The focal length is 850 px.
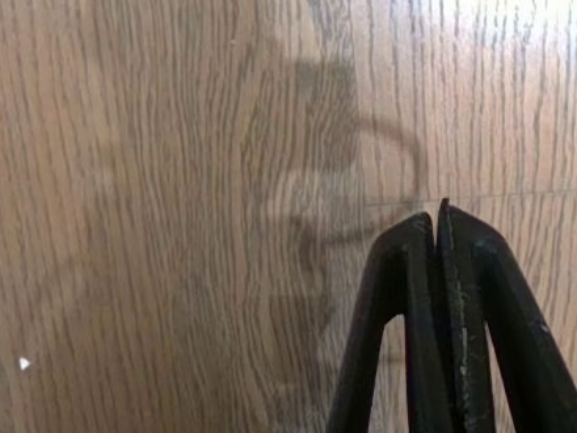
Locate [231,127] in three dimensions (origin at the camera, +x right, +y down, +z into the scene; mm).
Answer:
(-31, -49, 477)

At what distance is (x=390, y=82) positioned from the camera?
461mm

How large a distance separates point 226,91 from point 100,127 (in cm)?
7.4

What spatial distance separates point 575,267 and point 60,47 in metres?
0.313

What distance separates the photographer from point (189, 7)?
461 mm

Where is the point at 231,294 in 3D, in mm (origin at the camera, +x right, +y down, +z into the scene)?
(-34, 46, 506)

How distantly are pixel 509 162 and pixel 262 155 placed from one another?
0.138 metres

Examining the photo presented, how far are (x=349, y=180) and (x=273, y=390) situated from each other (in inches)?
5.58

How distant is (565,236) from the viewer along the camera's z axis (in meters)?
0.475

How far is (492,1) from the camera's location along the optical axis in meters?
0.444

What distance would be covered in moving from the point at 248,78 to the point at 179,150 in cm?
5.7

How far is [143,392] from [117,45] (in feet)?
0.690

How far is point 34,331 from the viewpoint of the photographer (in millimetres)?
527

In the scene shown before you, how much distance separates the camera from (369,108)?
466 millimetres

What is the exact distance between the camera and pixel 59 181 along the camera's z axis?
497 mm

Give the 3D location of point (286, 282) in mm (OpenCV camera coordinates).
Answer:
(-1, 39, 500)

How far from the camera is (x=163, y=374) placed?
52.6 centimetres

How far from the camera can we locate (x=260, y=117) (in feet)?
1.555
